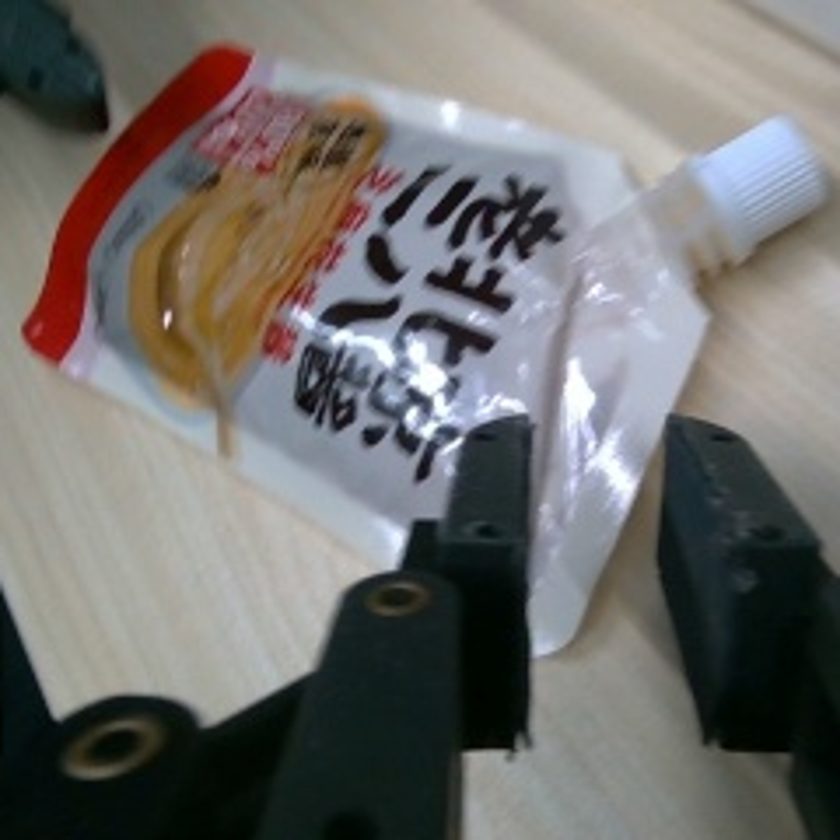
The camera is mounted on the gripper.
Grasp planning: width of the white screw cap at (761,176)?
2.0 centimeters
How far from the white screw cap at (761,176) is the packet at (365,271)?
7.3 centimeters
